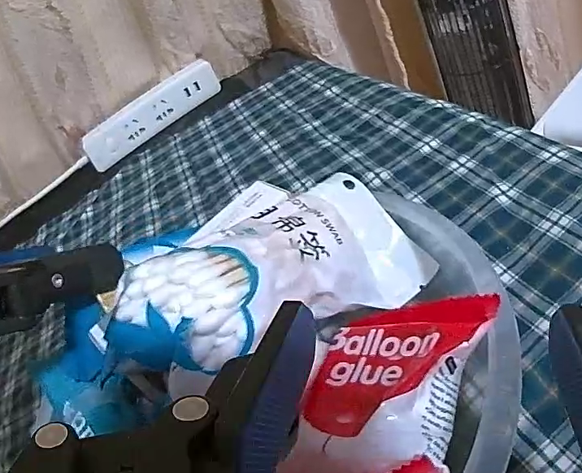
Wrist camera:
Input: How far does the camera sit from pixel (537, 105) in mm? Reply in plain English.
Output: It's about 647 mm away.
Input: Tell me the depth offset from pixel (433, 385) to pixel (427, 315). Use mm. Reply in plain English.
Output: Close to 24 mm.
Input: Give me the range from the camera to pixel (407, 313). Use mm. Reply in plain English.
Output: 160 mm from the camera.
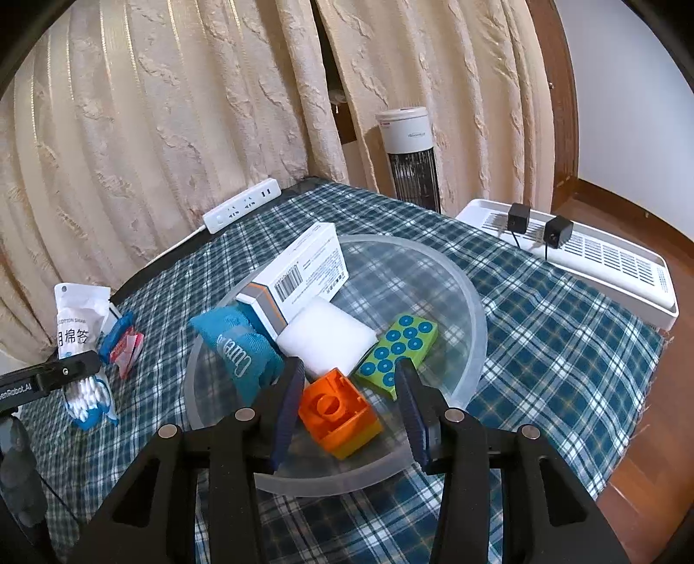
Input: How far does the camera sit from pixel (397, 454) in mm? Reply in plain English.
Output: It's about 103 mm away.
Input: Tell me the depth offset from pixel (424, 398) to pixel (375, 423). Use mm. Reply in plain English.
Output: Close to 42 mm.
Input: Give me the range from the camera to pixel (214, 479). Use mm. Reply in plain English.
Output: 49 mm from the camera.
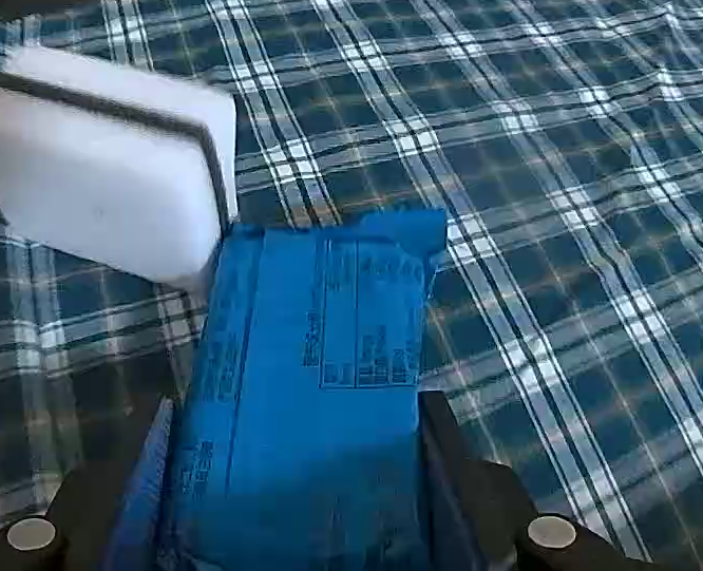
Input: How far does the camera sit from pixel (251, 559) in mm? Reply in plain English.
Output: It's about 99 mm away.
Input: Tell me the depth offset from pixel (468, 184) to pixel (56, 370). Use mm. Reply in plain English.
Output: Close to -45 mm.
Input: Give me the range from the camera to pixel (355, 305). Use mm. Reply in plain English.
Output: 130 mm from the camera.
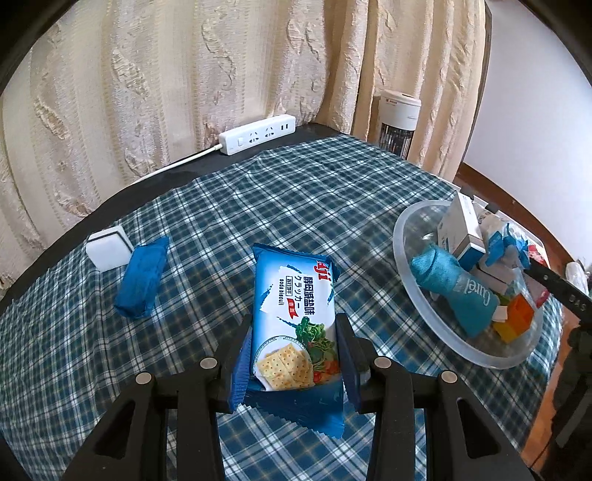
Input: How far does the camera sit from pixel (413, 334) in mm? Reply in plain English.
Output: It's about 181 mm away.
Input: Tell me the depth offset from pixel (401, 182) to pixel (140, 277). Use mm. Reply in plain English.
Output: Close to -148 mm.
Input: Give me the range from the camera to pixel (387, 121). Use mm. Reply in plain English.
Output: 520 mm from the camera.
